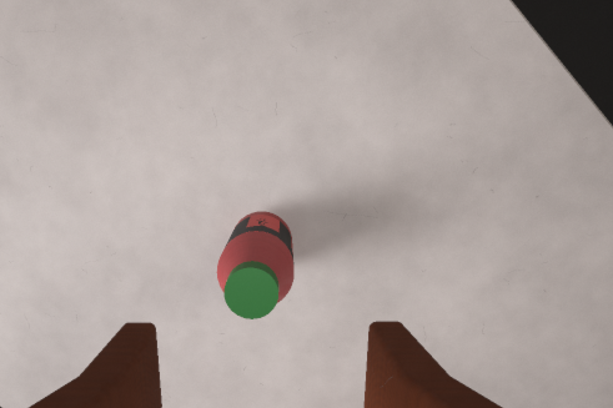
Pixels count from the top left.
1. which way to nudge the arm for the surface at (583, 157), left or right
Right.
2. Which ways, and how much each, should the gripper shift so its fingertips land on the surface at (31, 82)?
17.4 centimeters left, 8.8 centimeters up and 26.9 centimeters forward in the hand's frame.
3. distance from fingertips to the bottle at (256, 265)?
Close to 14.5 centimeters.
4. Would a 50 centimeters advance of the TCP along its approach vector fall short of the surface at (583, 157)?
no
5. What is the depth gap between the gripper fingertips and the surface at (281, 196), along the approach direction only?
About 25.9 centimeters.
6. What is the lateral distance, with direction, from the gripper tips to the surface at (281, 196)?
Something like 1.6 centimeters right.
